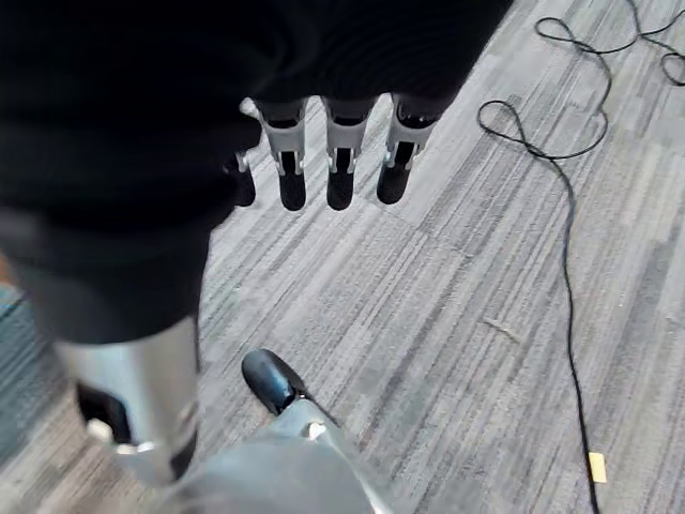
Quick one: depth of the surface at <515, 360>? About 0.566 m
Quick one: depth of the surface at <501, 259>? About 0.632 m
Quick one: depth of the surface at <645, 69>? About 0.807 m
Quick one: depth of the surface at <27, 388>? About 0.537 m
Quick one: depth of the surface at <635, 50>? About 0.828 m
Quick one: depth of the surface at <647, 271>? About 0.626 m
